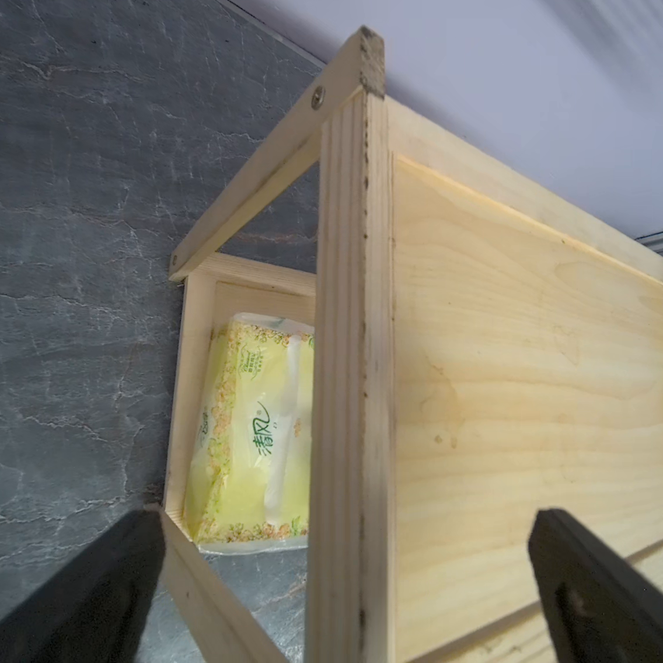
To line the gripper up with the yellow-green tissue pack at (247, 506), it needs to move 5.6 centimetres left.
In the pointing direction, the distance still to close between the jaws and the yellow-green tissue pack at (247, 506) is 10.0 centimetres.
